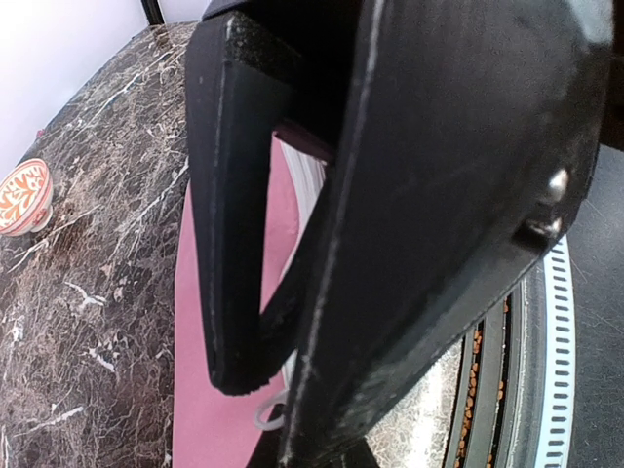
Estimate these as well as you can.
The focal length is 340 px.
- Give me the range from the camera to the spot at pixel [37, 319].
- 28.9 cm.
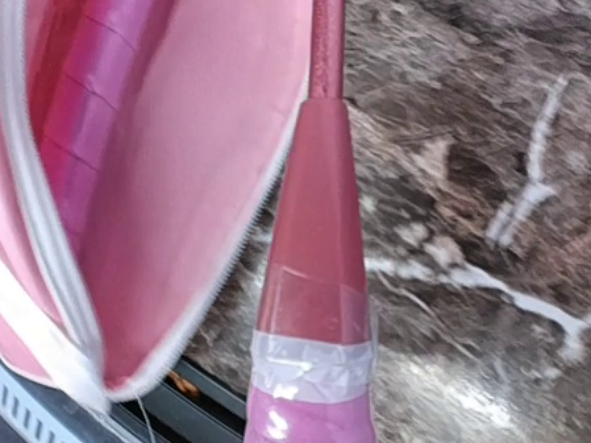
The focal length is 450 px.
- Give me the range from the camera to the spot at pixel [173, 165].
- 18.2 cm.
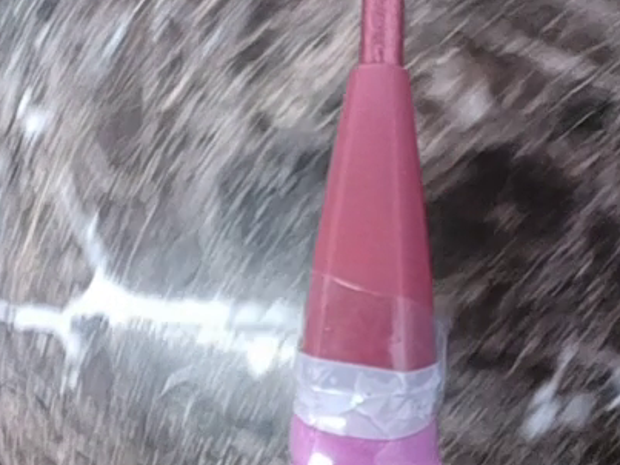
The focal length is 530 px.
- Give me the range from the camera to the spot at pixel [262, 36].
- 13.4 cm.
